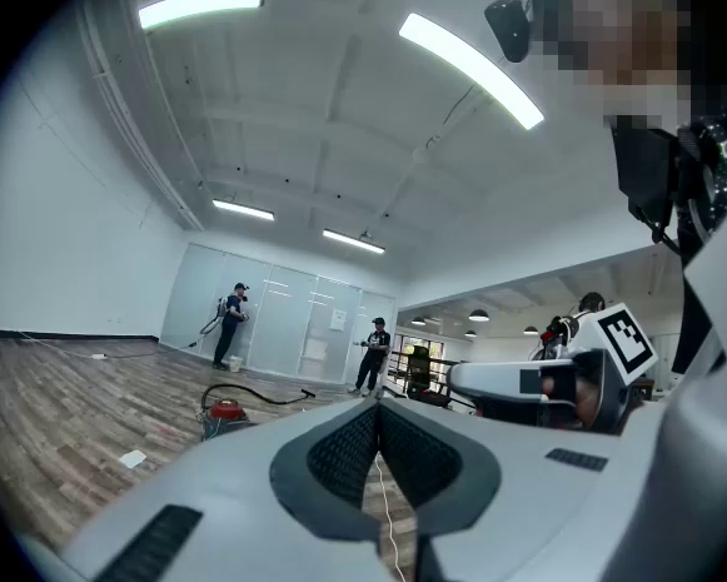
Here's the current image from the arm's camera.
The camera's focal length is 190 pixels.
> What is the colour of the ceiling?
White
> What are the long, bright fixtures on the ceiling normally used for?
Lighting the room
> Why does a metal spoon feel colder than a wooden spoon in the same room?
Metal conducts heat away from the hand more quickly than wood does.
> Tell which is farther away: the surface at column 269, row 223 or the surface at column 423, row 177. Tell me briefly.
The surface at column 269, row 223 sits farther back.
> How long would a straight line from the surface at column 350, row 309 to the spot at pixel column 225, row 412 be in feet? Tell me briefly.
About 12 ft.
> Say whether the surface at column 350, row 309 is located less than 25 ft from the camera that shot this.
Yes.
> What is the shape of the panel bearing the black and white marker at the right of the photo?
Roughly square
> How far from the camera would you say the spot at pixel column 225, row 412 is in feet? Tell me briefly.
Looks like 3 ft.
